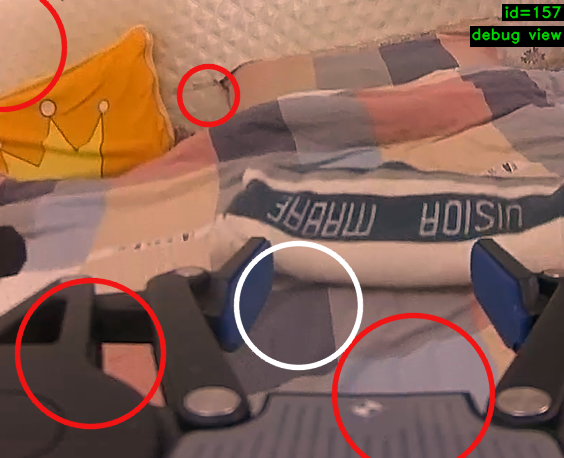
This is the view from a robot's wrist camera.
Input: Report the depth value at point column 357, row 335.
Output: About 0.57 m
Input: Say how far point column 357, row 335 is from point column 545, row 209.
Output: About 0.27 m
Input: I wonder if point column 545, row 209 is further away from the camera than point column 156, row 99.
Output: No
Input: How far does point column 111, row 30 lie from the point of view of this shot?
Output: About 1.31 m
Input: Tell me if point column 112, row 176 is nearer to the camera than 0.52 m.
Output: No
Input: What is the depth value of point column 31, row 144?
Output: About 1.25 m
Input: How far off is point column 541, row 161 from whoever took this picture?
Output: About 0.83 m
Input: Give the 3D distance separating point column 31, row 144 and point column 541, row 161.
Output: About 1.18 m
